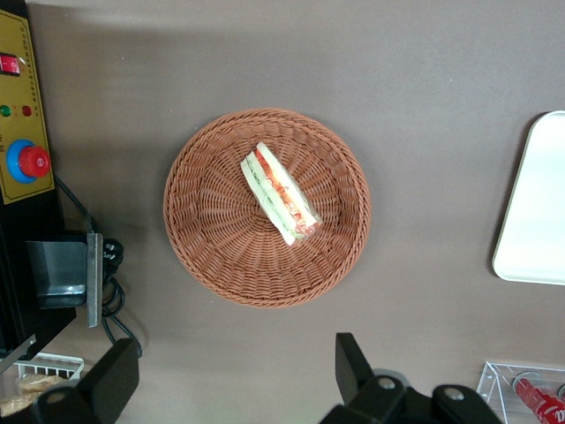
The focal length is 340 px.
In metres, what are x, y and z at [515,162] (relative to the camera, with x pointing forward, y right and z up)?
(0.508, 0.344, 0.081)

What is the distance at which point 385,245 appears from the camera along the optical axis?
552 mm

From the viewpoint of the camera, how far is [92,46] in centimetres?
47.9

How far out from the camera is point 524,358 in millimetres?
607

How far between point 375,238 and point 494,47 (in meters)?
0.31

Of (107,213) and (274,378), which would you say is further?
(274,378)

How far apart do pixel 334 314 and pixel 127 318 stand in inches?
14.42

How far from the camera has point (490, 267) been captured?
558 millimetres

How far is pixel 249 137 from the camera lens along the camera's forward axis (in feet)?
1.62

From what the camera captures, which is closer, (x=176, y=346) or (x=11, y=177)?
(x=11, y=177)

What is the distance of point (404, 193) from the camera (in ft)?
1.73

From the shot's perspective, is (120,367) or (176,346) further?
(176,346)

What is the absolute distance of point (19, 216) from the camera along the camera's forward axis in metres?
0.46

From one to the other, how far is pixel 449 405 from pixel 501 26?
21.00 inches

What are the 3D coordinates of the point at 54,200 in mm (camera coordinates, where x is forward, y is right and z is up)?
(531, -360, 26)

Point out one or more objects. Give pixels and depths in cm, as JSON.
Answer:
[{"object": "sandwich", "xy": [281, 193], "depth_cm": 43.4}, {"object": "basket", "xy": [199, 265], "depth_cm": 52.1}]

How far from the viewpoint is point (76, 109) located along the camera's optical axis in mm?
504

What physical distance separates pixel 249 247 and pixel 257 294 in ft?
0.24
